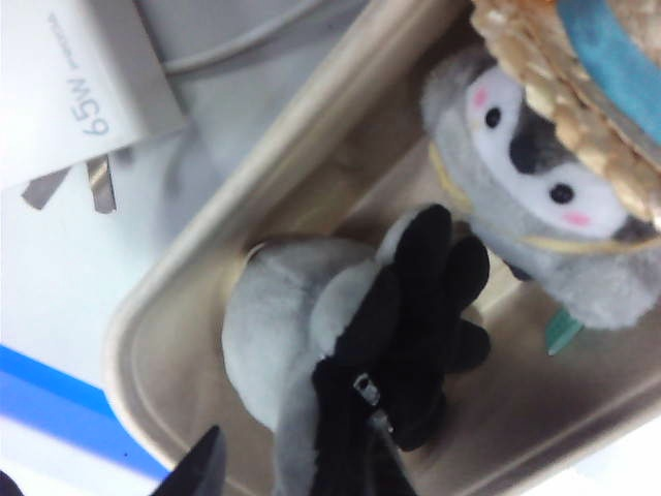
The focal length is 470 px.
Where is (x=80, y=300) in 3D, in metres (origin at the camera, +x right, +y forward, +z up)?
(-0.095, 0.174, -0.020)

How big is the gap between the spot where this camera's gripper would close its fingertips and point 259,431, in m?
0.07

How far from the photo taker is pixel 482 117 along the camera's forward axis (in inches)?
3.68

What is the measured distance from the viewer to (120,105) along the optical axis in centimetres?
10.7

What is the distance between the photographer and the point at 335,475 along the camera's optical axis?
0.09m

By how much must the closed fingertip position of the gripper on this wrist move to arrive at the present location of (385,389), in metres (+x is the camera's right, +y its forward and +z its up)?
(0.021, 0.017, 0.003)

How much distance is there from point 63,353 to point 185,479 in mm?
138

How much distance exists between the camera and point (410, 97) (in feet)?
0.43

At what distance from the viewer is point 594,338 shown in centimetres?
13.1

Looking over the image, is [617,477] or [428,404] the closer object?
[428,404]

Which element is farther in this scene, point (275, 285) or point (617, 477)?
point (617, 477)

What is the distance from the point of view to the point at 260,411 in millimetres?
119

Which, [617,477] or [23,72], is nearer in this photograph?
[23,72]

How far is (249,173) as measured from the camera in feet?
0.32

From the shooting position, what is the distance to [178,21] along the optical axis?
130 millimetres

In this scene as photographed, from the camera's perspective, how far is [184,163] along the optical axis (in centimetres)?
14.7

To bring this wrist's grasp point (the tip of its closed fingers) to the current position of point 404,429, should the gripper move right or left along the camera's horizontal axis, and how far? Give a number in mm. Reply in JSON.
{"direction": "right", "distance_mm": 26}

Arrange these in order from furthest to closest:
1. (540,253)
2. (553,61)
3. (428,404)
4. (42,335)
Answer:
(42,335)
(428,404)
(540,253)
(553,61)

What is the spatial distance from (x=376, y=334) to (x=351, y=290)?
0.01 meters

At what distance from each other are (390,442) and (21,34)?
0.12 m

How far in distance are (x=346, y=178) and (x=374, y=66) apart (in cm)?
5.3

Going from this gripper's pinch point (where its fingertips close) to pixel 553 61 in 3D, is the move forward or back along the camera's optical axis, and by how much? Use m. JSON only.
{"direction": "back", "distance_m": 0.021}

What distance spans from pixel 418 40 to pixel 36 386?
19.9 cm

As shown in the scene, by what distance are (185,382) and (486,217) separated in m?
0.10

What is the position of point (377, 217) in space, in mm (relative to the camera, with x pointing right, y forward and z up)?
(13, 148, 9)

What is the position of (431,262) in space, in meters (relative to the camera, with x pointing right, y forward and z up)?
(0.024, 0.118, -0.004)

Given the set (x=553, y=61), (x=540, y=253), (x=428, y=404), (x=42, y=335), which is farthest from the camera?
(x=42, y=335)
